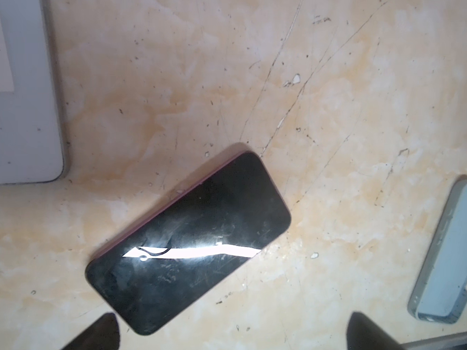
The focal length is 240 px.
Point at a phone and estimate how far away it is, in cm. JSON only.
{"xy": [161, 266], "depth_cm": 17.2}
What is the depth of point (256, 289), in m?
0.21
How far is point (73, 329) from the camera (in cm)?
17.2
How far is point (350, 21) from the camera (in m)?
0.18
